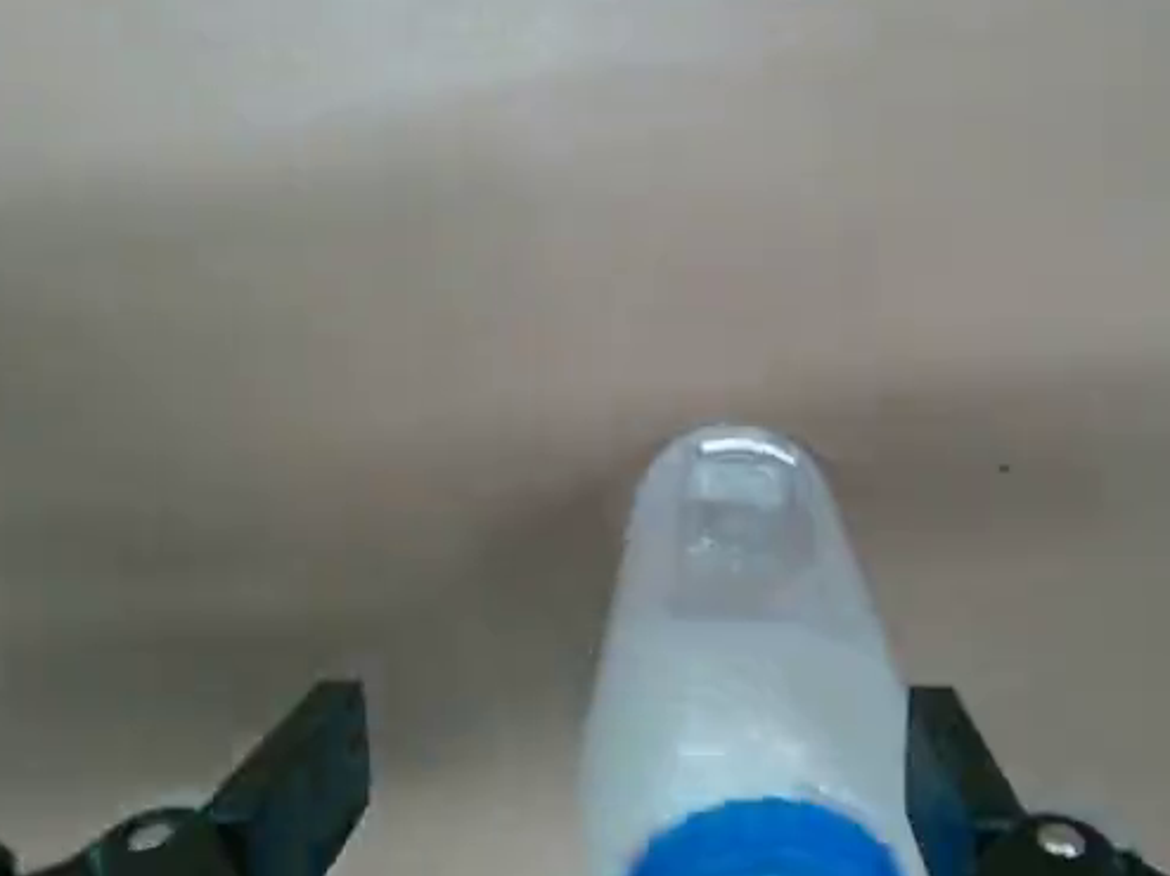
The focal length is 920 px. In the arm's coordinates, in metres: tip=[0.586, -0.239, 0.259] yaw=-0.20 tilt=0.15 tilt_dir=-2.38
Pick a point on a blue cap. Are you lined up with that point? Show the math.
Blue cap: pixel (763, 874)
Where the gripper would land: (733, 371)
Error right in the image ~ 0.020 m
Error up in the image ~ -0.054 m
Image right, in the arm's axes = (cos(yaw), sin(yaw)) = (cos(-0.20), sin(-0.20)) = (0.980, -0.199)
Image up, in the arm's axes = (-sin(yaw), cos(yaw)) = (0.199, 0.980)
Move = error right * image right + error up * image up = 0.020 * (0.980, -0.199) + (-0.054) * (0.199, 0.980) = (0.009, -0.057) m
Target = tip + move = (0.586, -0.239) + (0.009, -0.057) = (0.595, -0.296) m
Distance to move = sqrt(0.009**2 + (-0.057)**2) = 0.058 m
Lined up (within 0.02 m)? 0.058 >= 0.02, so no
